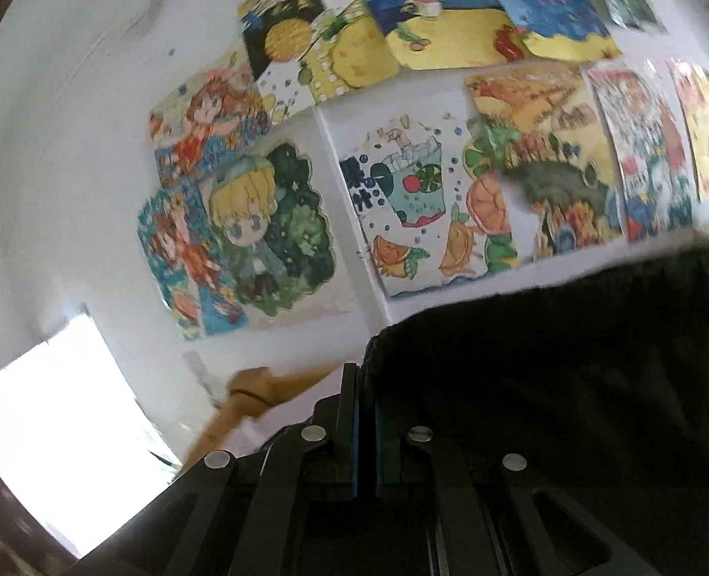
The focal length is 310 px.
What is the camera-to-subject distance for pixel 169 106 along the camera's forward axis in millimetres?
519

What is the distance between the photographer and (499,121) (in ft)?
1.421

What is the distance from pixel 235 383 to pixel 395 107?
0.656 meters

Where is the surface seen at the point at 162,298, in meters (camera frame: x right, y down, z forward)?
(-0.516, 0.027, 0.703)

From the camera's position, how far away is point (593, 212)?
0.446 metres

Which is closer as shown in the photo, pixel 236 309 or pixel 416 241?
pixel 416 241

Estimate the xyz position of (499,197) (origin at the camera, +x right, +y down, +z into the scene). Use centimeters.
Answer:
(25.6, -16.2, 48.0)

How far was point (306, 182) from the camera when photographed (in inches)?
21.06

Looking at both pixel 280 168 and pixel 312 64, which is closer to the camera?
pixel 312 64

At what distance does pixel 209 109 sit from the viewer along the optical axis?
0.509 m

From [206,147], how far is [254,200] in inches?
6.62

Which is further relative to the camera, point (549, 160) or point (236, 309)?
point (236, 309)

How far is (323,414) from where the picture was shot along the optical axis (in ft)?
0.291

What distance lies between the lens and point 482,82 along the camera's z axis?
0.414m

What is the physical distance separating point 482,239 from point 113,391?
1.425 meters

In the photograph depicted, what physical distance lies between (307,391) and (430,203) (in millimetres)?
386

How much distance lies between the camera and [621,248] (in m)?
0.449

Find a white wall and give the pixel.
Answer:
[58,102]
